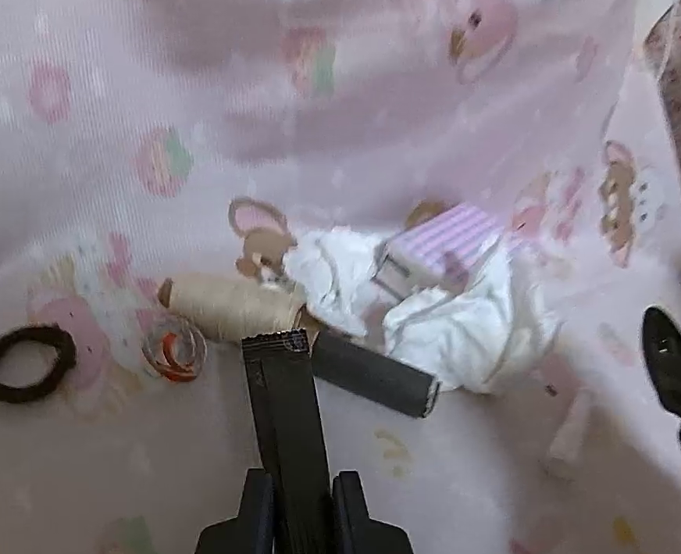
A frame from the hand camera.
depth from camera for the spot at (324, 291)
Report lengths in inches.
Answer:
About 7.8 inches.
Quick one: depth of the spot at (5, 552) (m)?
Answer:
Its depth is about 0.101 metres.
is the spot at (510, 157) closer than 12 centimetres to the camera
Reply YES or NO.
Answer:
NO.
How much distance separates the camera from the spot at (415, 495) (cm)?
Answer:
15.3 centimetres or so.
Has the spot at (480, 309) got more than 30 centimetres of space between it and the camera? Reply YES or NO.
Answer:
NO.
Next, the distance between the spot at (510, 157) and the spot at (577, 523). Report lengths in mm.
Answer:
Roughly 186 millimetres.
